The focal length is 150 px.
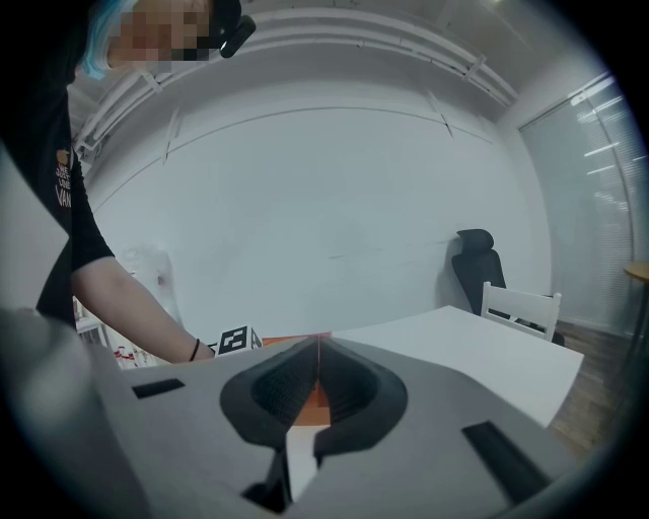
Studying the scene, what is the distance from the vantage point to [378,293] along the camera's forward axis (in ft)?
2.808

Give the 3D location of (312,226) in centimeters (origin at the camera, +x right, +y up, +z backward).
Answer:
(-6.3, 18.2, -83.8)

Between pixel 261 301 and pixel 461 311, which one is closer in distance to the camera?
pixel 461 311

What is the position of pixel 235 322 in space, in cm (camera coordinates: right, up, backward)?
(-53.6, -38.7, -81.6)

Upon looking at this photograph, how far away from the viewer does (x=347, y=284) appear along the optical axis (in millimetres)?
846

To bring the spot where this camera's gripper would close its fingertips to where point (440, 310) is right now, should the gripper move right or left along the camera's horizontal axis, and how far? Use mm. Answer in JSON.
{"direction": "right", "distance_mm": 538}

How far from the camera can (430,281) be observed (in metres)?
0.875

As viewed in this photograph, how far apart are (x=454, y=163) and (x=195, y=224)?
198.2 centimetres

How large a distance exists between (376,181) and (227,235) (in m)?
0.960

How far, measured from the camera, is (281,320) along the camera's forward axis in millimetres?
828

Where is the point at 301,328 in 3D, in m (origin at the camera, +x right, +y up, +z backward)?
(-0.129, -0.403, -0.832)

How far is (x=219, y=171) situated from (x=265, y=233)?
0.560m

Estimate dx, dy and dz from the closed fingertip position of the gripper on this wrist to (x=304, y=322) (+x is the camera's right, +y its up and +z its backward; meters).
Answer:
(-0.104, -0.311, -0.727)

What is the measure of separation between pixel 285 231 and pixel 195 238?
0.608 m

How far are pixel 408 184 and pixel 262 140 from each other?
1011 millimetres

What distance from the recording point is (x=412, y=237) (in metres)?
0.871

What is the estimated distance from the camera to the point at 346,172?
853 mm

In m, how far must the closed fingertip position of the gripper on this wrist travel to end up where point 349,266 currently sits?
0.756

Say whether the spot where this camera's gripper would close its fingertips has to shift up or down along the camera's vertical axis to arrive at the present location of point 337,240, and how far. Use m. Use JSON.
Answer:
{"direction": "up", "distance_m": 0.156}

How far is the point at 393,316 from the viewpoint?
0.861 meters

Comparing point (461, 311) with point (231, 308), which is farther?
point (231, 308)

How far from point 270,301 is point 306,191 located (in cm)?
66.7

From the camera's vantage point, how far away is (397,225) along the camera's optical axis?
86.6cm

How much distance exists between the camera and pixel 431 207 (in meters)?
0.882
